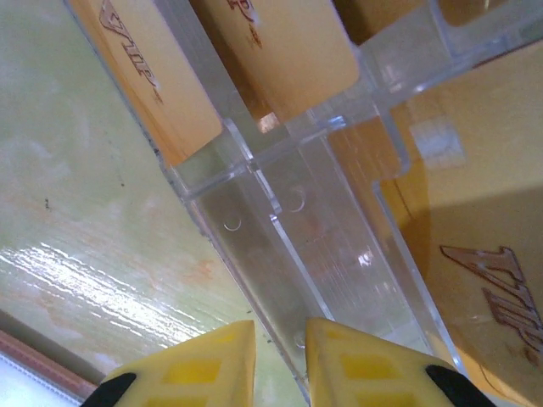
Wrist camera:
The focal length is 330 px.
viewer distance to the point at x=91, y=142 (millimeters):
126
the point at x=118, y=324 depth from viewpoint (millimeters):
140
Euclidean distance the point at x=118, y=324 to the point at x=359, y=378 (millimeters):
114
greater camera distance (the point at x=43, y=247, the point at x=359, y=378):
point at x=43, y=247
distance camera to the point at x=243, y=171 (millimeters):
131
